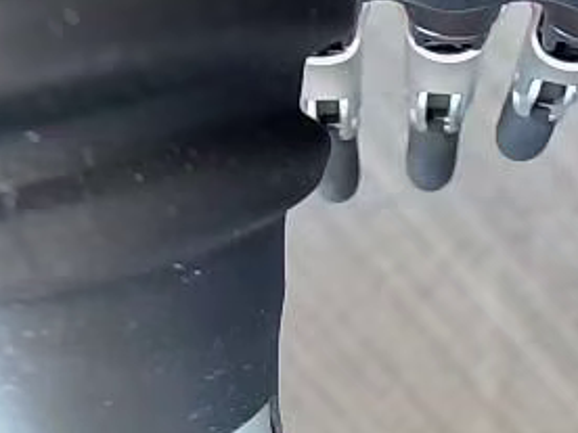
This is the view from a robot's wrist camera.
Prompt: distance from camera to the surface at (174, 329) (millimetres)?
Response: 65 millimetres

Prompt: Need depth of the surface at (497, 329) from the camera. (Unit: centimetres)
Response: 63.2 centimetres

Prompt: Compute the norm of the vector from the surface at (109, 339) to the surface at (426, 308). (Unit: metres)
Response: 0.632 metres

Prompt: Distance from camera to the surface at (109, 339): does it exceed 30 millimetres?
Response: Yes

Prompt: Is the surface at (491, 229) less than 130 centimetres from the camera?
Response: Yes

